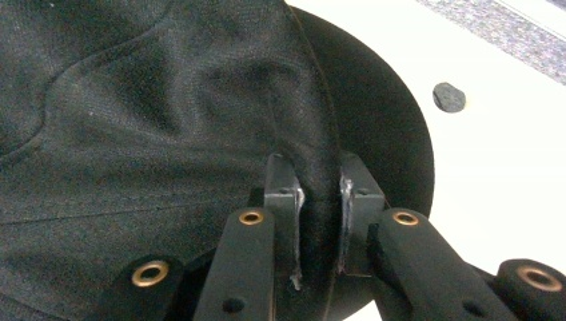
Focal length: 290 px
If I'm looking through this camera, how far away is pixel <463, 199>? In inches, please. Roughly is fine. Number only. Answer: 14
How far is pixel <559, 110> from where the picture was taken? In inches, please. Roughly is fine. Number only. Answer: 14
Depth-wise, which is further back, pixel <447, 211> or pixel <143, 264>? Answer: pixel <447, 211>
